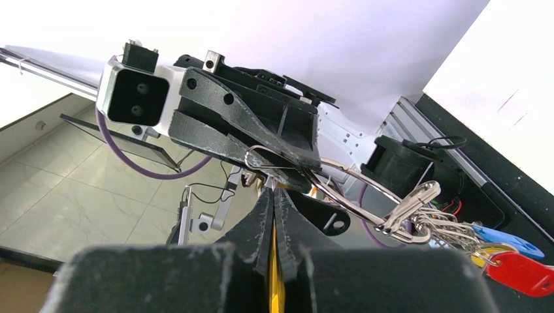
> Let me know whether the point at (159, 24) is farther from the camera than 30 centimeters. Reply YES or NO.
YES
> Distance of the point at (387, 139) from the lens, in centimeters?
41.4 centimeters
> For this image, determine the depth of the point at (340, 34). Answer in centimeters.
62.0 centimeters
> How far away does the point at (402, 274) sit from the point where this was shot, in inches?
1.2 inches
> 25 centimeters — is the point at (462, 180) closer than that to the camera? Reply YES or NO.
NO
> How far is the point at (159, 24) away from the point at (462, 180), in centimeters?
65.8 centimeters
